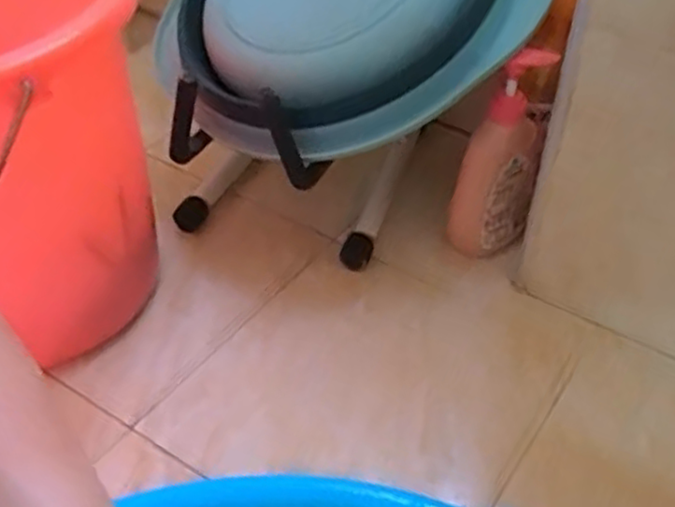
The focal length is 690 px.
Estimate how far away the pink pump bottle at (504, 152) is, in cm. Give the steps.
Endpoints: (530, 46), (477, 258)
Real size: about 22.5 cm
Apparent size = sqrt((530 - 477)^2 + (258 - 46)^2) = 219 px
Distance from the camera = focal length * real size / apparent size = 690 * 22.5 / 219 = 70.9 cm
